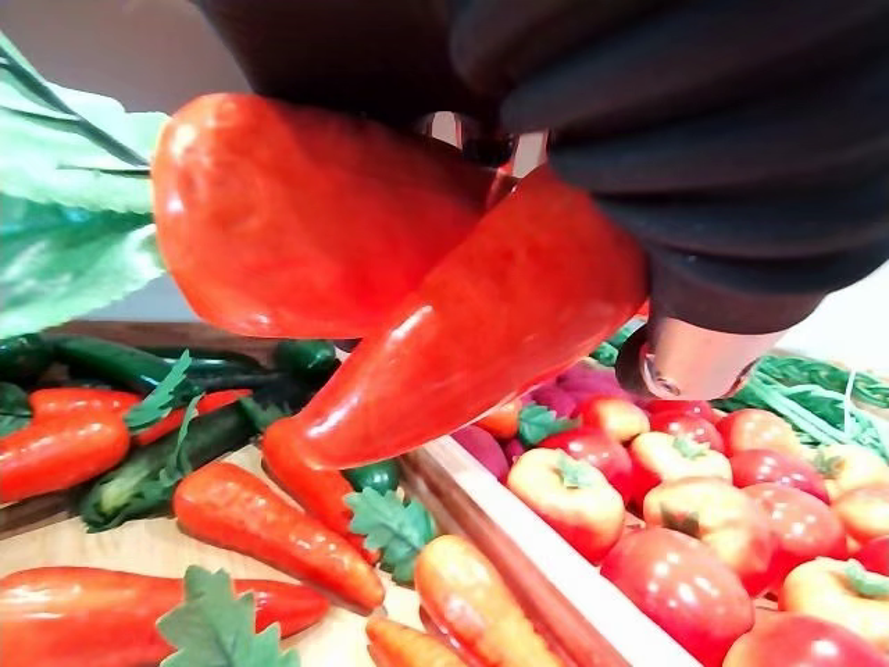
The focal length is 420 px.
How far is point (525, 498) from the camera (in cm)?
30.3
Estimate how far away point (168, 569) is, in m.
0.230
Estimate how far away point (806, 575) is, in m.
0.239
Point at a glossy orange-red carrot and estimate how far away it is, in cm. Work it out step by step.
Position in the image: (224, 503)
Edge pixels: (179, 486), (370, 565)
Size in the image = √((370 - 179)² + (565 - 486)²) = 207 px
Actual size ≈ 12.4 cm
Depth = focal length × actual size / size in the image = 420 × 12.4 / 207 = 25.2 cm
